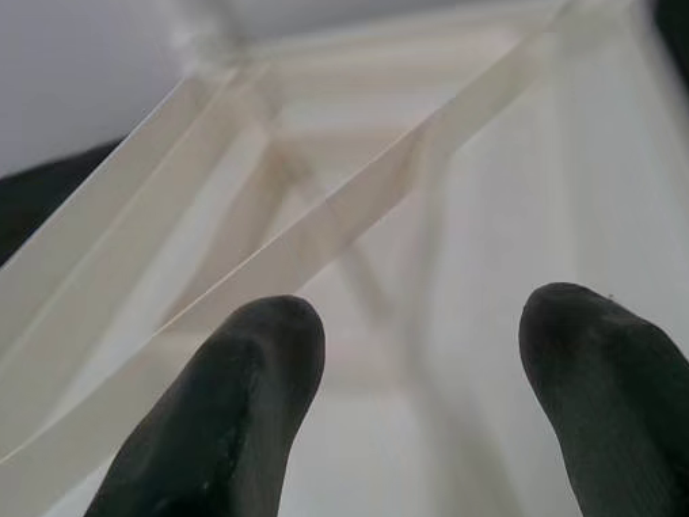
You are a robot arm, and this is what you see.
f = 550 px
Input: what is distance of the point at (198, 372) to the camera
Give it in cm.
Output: Approximately 7.1 centimetres.
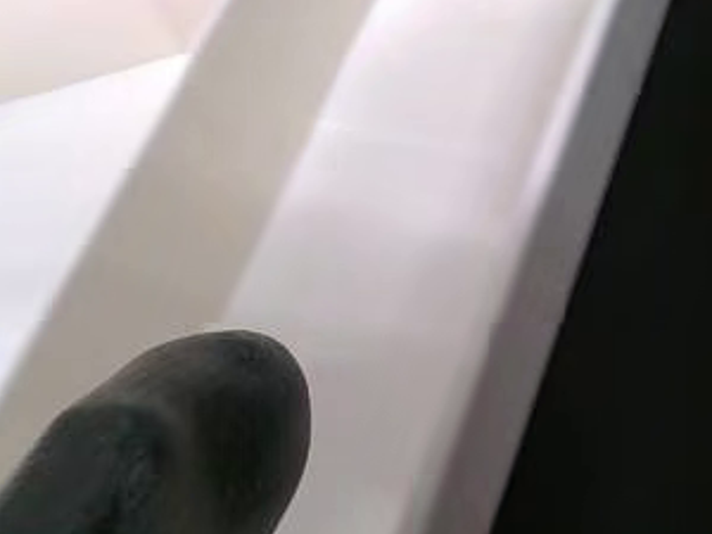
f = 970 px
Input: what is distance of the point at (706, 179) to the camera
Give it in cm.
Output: Approximately 14.8 centimetres.
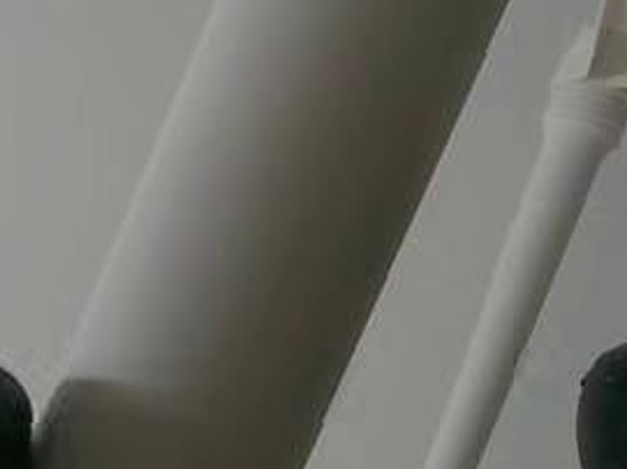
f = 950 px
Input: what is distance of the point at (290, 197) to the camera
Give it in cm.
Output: Approximately 9.1 centimetres.
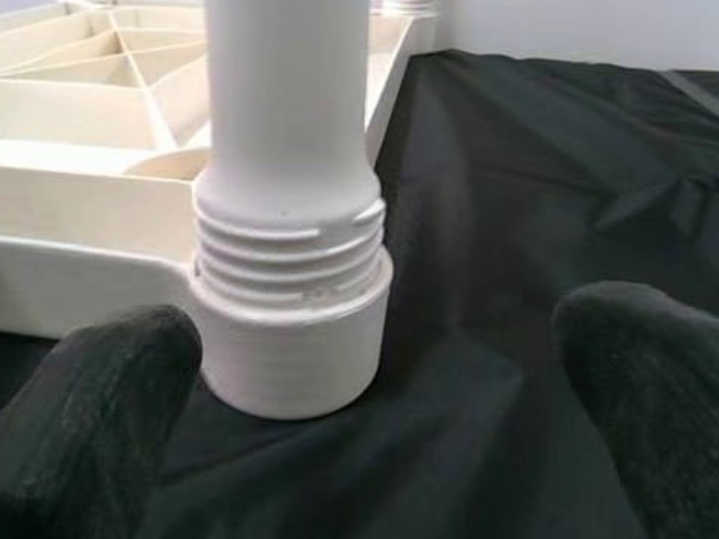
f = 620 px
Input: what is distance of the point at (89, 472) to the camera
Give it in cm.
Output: Approximately 6.2 centimetres.
